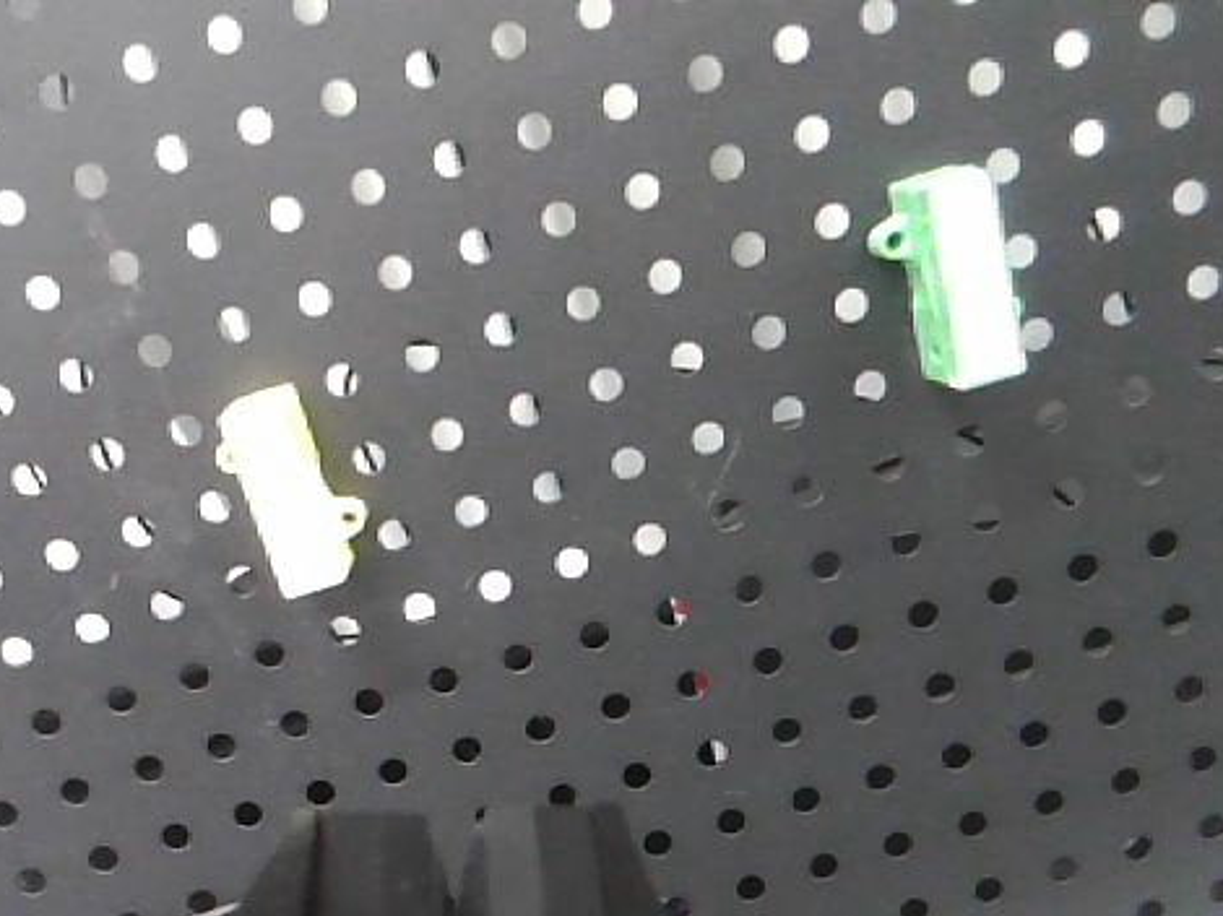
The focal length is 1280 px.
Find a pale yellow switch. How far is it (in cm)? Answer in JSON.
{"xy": [295, 485], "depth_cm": 23.0}
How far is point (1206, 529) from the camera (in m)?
0.252
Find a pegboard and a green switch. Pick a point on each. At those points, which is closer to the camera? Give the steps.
Pegboard: at (511, 628), depth ≈ 25.4 cm
Green switch: at (953, 274), depth ≈ 22.2 cm
Depths: 22.2 < 25.4
Closer to the camera: green switch
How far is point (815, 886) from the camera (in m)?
0.268
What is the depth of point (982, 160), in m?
0.234
